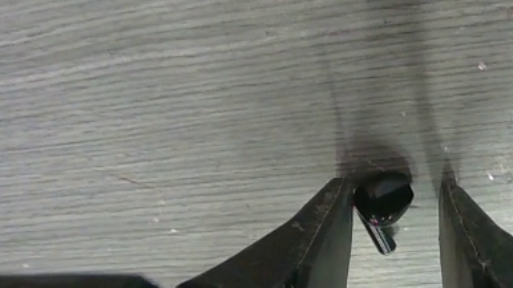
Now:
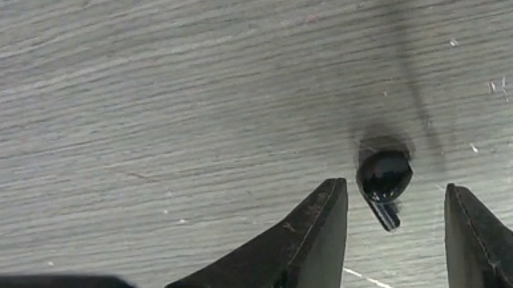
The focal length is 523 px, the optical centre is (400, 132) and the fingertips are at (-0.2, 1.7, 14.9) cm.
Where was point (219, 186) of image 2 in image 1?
[216, 197]
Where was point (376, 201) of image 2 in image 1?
[374, 223]
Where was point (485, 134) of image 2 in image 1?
[503, 163]
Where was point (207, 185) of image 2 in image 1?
[204, 195]
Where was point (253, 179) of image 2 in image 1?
[253, 193]
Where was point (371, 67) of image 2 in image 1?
[392, 85]
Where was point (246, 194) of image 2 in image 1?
[244, 207]
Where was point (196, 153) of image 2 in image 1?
[195, 161]
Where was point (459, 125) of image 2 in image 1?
[477, 151]
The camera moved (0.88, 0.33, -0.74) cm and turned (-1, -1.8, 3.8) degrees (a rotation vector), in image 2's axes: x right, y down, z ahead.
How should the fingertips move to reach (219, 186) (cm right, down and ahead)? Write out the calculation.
Same point in image 1: (216, 197)
Lens distortion: small
With the camera's turn undone = (216, 197) rotated by (1, 1.8, -3.8) degrees = (239, 198)
Parallax in x = 239 - 219 = 20 px
Pixels from centre = 239 - 400 = -161 px
Depth = (focal length × move right - pixels from centre × move ahead) / parallax = (523 × 0.88 - (-161) × (-0.74)) / 20 = (460.24 - 119.14) / 20 = 341.1 / 20 = 17.1 cm
Right of the camera = (x - centre x) × depth / focal length = (219 - 400) × 17.1 / 523 = -5.9 cm
Down from the camera = (y - centre y) × depth / focal length = (186 - 132) × 17.1 / 523 = 1.8 cm
From the fingertips = (right, down, depth) - fingertips = (-5.9, 1.8, 17.1) - (-0.2, 1.7, 14.9) = (-5.7, 0.1, 2.2) cm
Between the fingers? no
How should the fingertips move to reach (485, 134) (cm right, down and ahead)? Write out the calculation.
Same point in image 1: (503, 163)
Lens distortion: small
With the camera's turn undone = (503, 163) rotated by (1, 1.8, -3.8) degrees = (522, 147)
Parallax in x = 522 - 485 = 37 px
Pixels from centre = 522 - 400 = 122 px
Depth = (focal length × move right - pixels from centre × move ahead) / parallax = (523 × 0.88 - 122 × (-0.74)) / 37 = (460.24 - (-90.28)) / 37 = 550.52 / 37 = 14.9 cm
Right of the camera = (x - centre x) × depth / focal length = (485 - 400) × 14.9 / 523 = 2.4 cm
Down from the camera = (y - centre y) × depth / focal length = (134 - 132) × 14.9 / 523 = 0.1 cm
From the fingertips = (right, down, depth) - fingertips = (2.4, 0.1, 14.9) - (-0.2, 1.7, 14.9) = (2.6, -1.6, 0.0) cm
Between the fingers? maybe
